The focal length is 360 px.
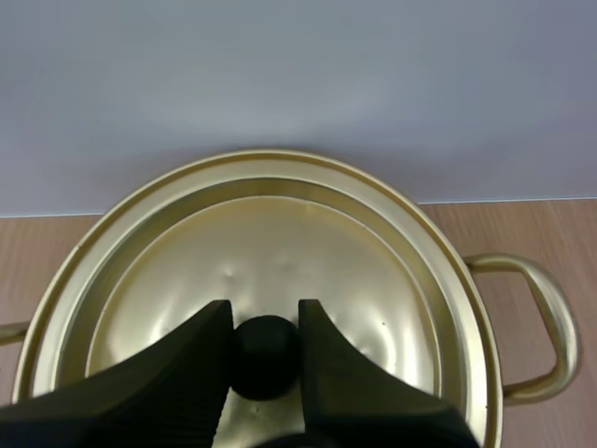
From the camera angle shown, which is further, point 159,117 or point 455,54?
point 159,117

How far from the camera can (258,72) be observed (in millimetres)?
121

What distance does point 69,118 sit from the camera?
14.0cm

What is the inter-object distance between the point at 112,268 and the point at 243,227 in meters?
0.053

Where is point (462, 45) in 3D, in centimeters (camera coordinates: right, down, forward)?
(4.9, -5.5, 11.2)

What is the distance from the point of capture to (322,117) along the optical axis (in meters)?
0.146

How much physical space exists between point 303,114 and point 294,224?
0.044 m

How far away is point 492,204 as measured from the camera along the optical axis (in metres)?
0.235

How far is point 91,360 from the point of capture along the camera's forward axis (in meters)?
0.136

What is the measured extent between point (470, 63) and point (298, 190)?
0.077m

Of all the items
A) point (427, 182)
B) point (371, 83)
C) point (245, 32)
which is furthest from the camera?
point (427, 182)

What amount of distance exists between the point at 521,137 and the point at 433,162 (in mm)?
41

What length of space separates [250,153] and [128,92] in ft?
0.164

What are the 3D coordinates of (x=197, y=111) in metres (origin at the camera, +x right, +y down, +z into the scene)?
(-0.042, -0.043, 0.140)

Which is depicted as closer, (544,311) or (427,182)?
(544,311)

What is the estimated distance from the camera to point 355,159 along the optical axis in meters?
0.179

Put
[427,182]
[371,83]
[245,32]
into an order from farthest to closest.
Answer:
[427,182] → [371,83] → [245,32]

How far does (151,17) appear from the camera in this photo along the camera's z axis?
0.099m

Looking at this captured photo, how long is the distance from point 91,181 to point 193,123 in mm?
84

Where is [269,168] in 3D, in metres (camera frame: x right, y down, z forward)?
(-0.015, -0.023, 0.151)

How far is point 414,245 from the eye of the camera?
0.146 metres

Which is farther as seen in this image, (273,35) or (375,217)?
(375,217)

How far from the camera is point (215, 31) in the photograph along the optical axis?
0.342 ft
